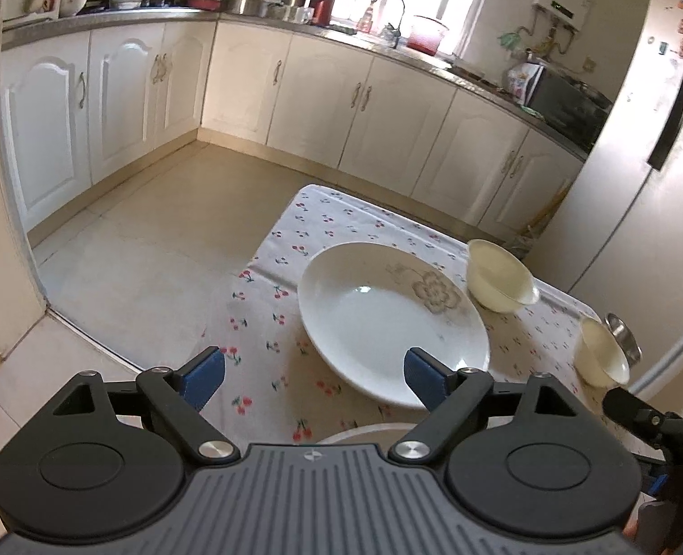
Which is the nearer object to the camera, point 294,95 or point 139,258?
point 139,258

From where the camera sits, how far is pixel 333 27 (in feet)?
4.781

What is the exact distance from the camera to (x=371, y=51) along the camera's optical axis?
120.5cm

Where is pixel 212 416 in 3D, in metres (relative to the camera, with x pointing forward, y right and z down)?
(0.198, -0.084, 0.093)

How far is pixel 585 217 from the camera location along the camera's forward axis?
0.891m

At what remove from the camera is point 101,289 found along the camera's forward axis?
79.3 centimetres

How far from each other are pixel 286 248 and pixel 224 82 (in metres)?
1.496

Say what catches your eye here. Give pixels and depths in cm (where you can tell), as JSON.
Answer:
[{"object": "cherry-print tablecloth", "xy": [286, 237], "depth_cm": 35.6}, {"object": "refrigerator", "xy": [632, 165]}]

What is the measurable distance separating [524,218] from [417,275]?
1474 mm

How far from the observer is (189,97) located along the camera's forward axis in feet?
4.219

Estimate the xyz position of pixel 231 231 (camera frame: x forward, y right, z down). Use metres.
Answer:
(1.139, -0.388, -0.162)

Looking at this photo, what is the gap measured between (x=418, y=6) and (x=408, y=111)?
86.6 cm

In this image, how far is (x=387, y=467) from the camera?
0.057 metres

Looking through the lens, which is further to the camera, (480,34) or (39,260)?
(480,34)

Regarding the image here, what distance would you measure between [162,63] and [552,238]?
1633mm

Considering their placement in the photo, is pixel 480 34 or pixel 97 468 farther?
pixel 480 34

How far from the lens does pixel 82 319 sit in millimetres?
704

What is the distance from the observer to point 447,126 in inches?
52.75
